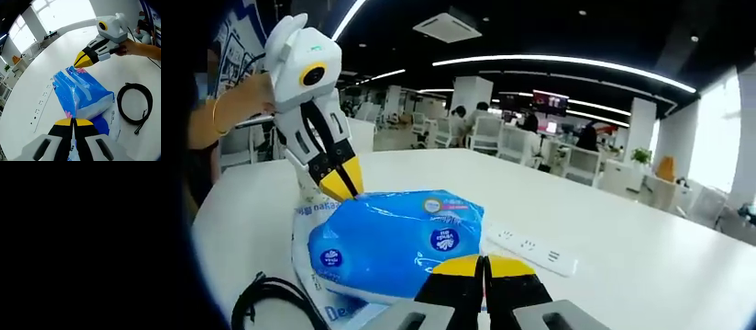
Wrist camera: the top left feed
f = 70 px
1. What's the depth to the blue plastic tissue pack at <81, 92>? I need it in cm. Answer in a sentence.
From where the picture was taken, the blue plastic tissue pack at <81, 92> is about 11.9 cm away.
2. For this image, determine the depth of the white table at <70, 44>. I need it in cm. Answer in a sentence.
The z-distance from the camera to the white table at <70, 44> is 62.4 cm.
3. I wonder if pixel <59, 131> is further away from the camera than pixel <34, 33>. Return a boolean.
False
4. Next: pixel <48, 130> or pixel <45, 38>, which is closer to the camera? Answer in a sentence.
Checking pixel <48, 130> against pixel <45, 38>, the one with less depth is pixel <48, 130>.
